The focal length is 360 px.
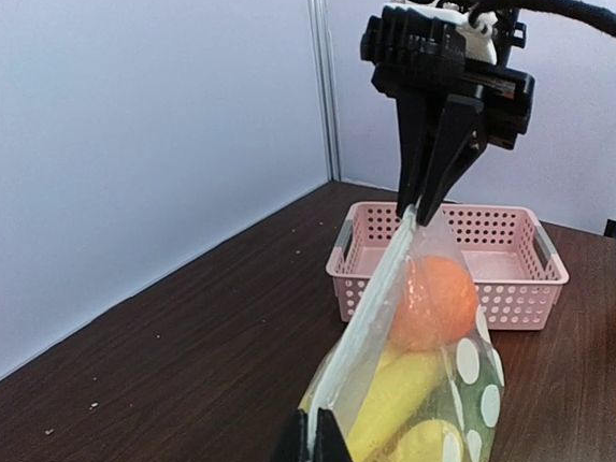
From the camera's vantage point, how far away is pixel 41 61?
15.46 inches

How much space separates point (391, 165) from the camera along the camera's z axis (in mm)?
867

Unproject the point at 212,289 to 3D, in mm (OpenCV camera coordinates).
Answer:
(-155, 94, 565)

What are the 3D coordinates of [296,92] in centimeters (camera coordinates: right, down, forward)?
(-2.8, -32.9, 81.8)

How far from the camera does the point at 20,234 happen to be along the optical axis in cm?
42.3

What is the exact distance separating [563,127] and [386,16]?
0.676 meters

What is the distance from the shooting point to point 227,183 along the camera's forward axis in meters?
0.719

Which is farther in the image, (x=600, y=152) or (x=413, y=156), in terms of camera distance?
(x=600, y=152)

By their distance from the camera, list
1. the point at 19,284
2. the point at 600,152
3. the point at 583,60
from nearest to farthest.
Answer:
the point at 19,284 → the point at 583,60 → the point at 600,152

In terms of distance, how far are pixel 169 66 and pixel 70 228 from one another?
12.71 inches

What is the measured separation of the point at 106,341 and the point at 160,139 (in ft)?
1.141

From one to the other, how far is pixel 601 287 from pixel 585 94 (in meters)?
0.376

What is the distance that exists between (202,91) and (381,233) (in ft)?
1.372

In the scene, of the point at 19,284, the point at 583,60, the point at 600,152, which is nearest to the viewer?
the point at 19,284

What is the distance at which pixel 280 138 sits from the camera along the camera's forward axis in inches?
31.87

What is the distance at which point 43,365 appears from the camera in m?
0.417

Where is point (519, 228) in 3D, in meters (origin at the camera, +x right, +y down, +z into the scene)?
(0.343, -0.006, 0.517)

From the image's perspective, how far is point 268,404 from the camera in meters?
0.356

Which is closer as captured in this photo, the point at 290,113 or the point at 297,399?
the point at 297,399

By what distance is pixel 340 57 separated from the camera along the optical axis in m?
0.837

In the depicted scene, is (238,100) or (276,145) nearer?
(238,100)

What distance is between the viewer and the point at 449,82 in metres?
0.183

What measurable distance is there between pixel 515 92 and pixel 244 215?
65.3 centimetres
